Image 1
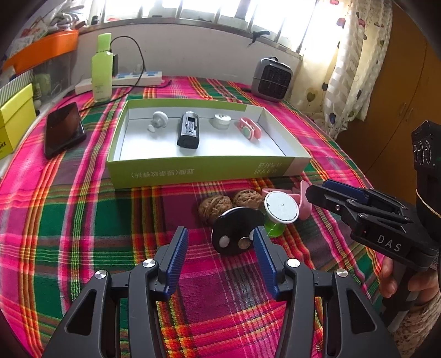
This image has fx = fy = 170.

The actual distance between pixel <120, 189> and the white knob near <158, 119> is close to 4.6 inches.
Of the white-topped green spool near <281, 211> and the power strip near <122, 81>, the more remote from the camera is the power strip.
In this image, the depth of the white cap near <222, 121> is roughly 9.7 inches.
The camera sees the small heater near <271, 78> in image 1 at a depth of 16.1 inches.
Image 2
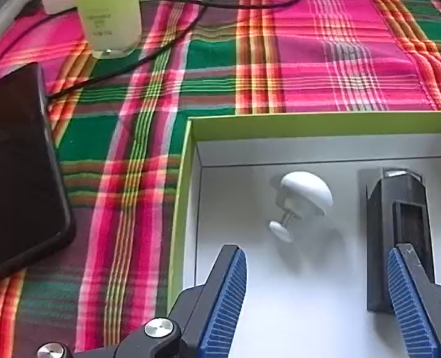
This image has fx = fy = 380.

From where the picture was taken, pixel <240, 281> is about 4.5 inches away.
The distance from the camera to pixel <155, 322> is 3.4 inches.
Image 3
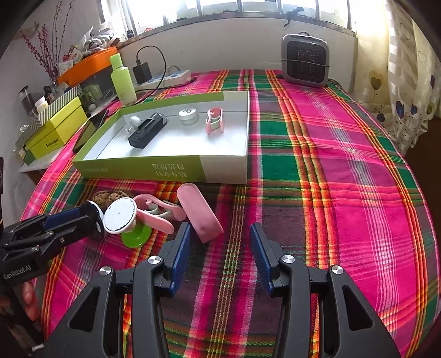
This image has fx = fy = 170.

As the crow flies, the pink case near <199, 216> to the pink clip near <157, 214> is 1.6 inches.
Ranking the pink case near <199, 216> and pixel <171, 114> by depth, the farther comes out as pixel <171, 114>.
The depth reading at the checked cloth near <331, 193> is 5.4 inches.
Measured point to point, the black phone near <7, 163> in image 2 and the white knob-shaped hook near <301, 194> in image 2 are 6.9 inches apart.
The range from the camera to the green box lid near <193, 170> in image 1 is 6.3 inches.
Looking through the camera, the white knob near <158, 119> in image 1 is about 8.4 inches away.
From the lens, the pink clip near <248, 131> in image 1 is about 10.0 inches away.
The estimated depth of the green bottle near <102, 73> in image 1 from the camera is 8.7 inches.
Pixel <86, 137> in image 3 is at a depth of 11.2 inches.
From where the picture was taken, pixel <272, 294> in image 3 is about 2.5 inches away.
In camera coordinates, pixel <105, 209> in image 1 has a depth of 5.1 inches.
